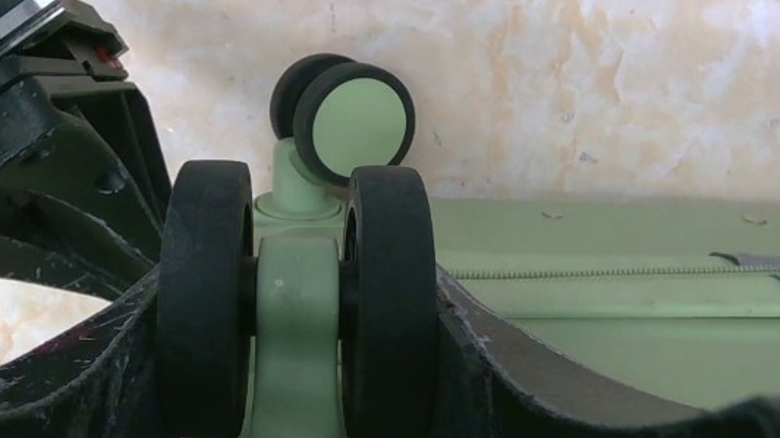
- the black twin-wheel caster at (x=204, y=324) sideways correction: 0.6 inches to the left.
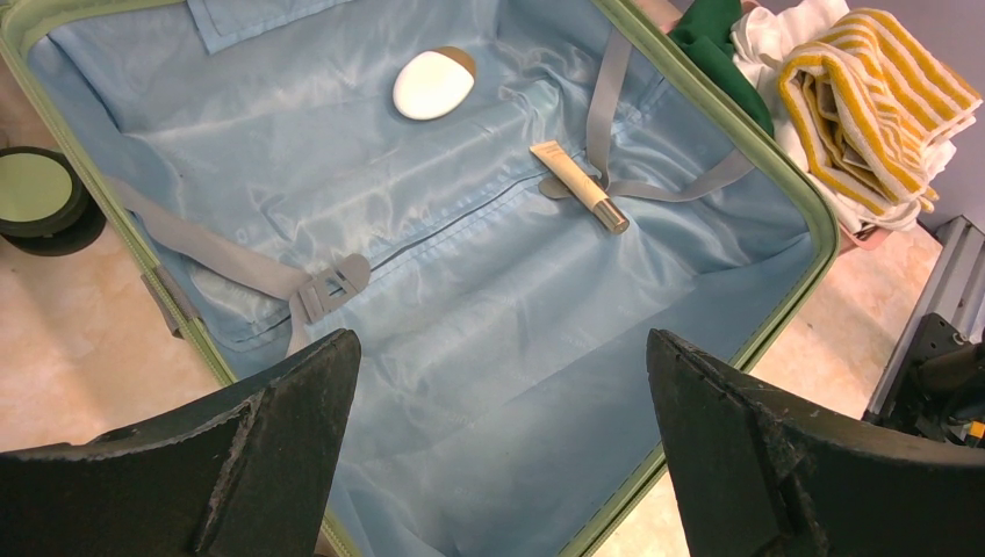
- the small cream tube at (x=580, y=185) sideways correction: 2.7 inches to the right.
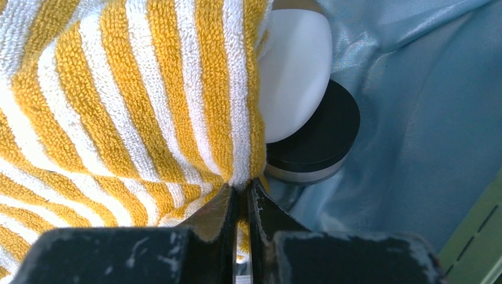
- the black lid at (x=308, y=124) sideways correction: 1.3 inches to the right.
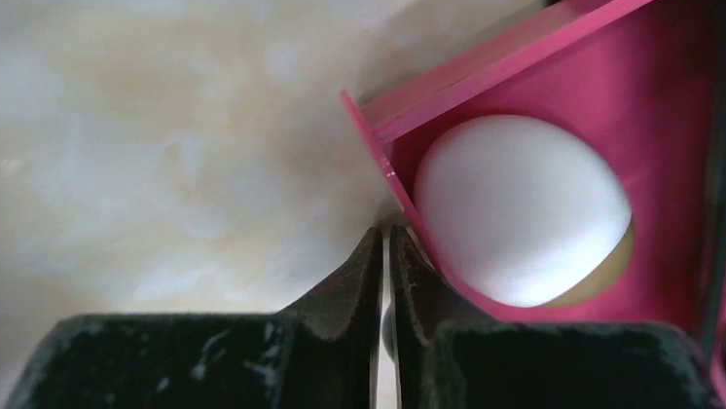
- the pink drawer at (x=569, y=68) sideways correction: 2.3 inches to the right.
